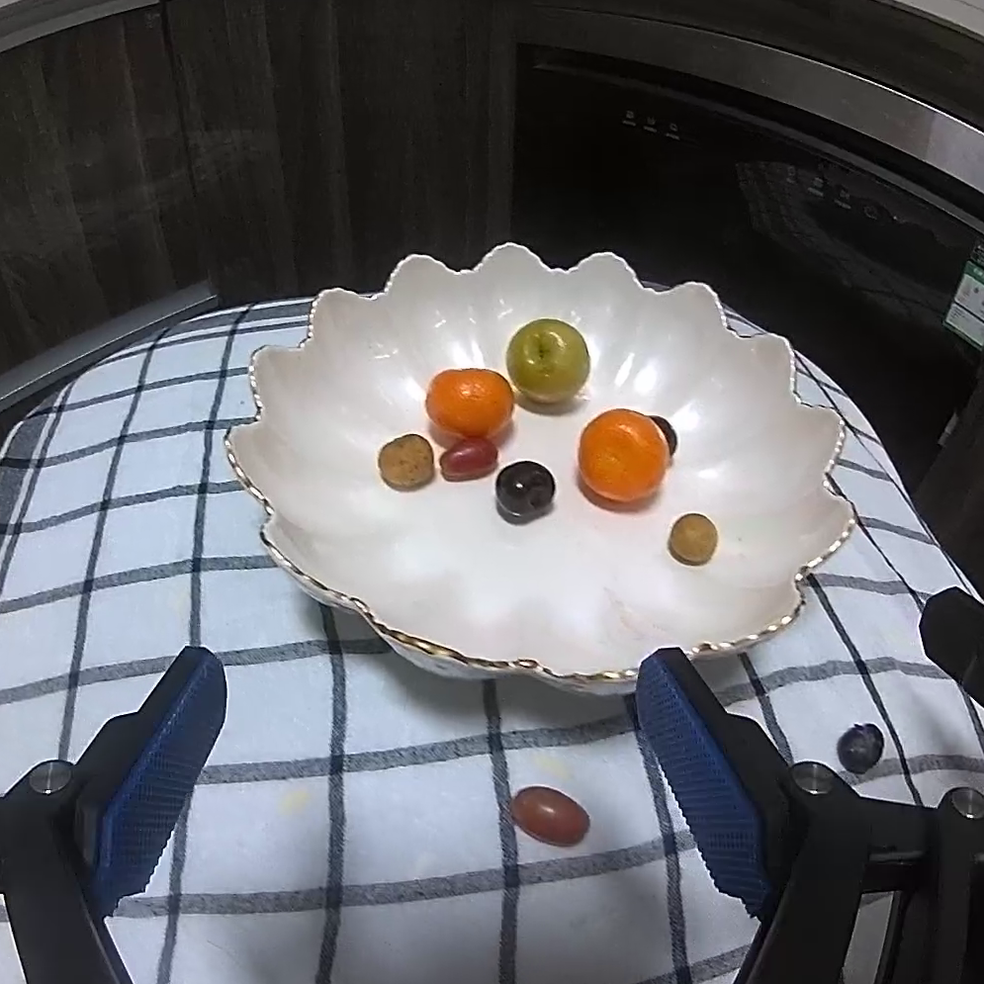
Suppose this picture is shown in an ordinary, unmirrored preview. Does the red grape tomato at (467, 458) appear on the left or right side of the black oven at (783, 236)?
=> Left.
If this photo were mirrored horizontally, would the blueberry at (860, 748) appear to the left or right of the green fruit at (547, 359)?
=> Left.
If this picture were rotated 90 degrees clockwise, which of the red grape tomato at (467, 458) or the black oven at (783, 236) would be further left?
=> The red grape tomato.
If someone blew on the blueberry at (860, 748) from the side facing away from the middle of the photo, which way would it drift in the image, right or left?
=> Left.
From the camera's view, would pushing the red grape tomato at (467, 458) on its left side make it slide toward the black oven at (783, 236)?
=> Yes.
